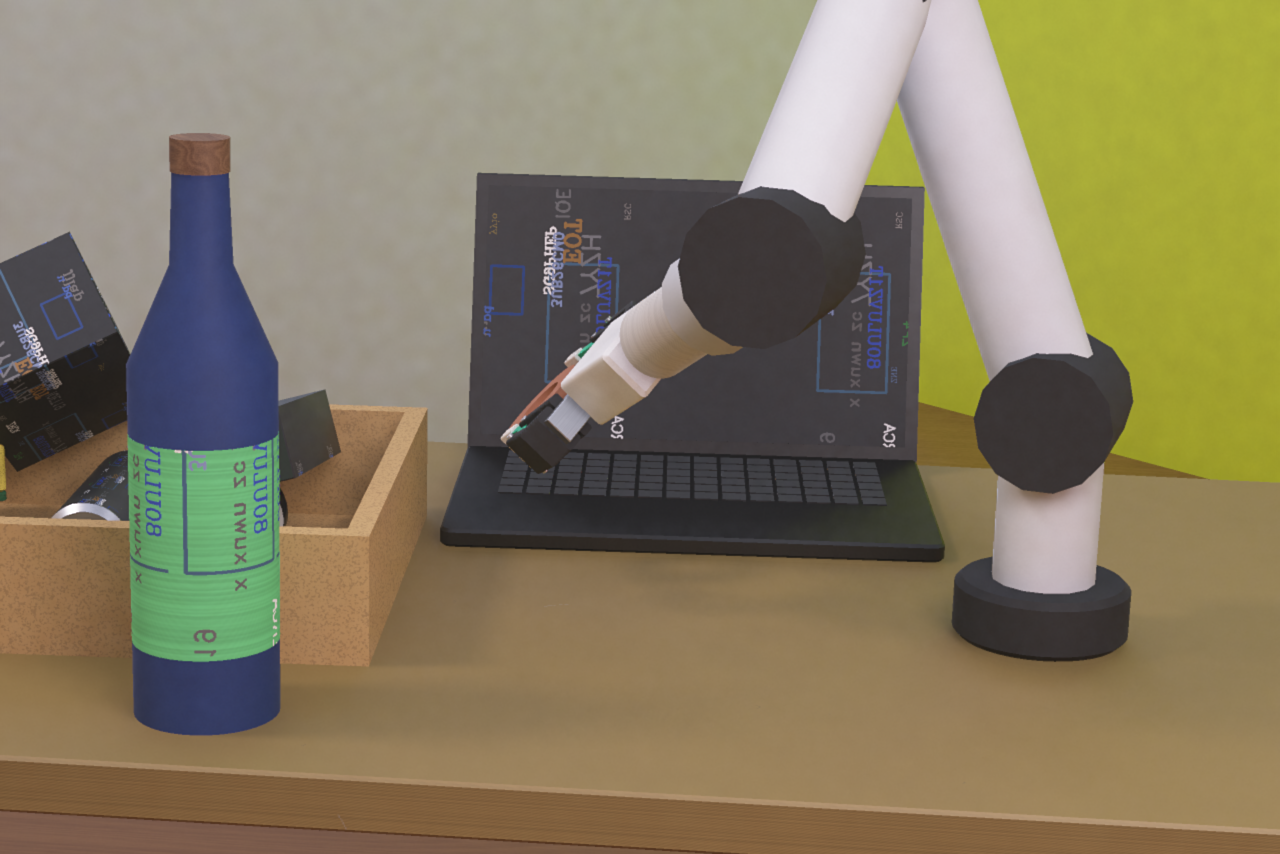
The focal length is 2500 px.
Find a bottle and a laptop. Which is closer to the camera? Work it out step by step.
Bottle: at (203, 475), depth ≈ 124.4 cm
Laptop: at (711, 427), depth ≈ 181.3 cm
Comparison: 124.4 < 181.3
Closer to the camera: bottle
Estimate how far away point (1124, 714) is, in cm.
134.6
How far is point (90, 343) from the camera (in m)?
1.479
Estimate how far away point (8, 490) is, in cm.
166.5
